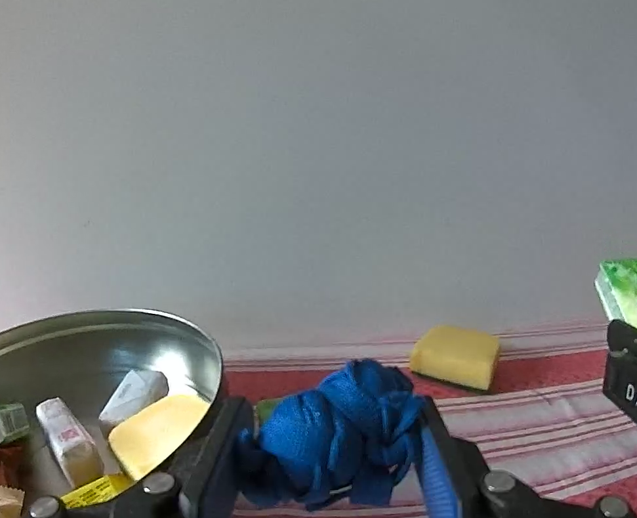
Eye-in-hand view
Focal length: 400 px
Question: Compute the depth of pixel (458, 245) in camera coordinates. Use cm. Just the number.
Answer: 36.7

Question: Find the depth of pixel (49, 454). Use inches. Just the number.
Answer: 8.8

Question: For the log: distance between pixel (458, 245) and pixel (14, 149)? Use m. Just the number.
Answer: 0.462

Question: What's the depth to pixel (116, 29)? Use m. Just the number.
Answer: 0.298

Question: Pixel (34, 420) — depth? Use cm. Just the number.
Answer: 25.5

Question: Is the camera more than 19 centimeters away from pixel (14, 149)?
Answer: Yes

